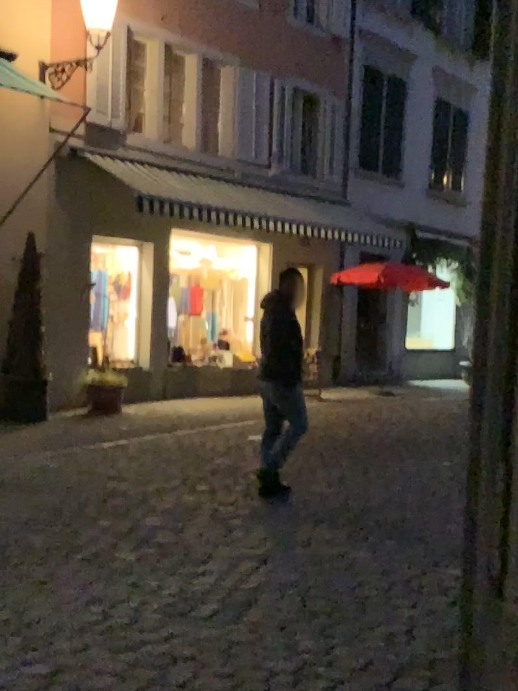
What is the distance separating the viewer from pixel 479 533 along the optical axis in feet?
6.18

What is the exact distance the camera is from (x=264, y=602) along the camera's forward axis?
467 centimetres

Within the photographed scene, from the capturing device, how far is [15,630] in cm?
434

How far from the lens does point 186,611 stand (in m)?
4.55
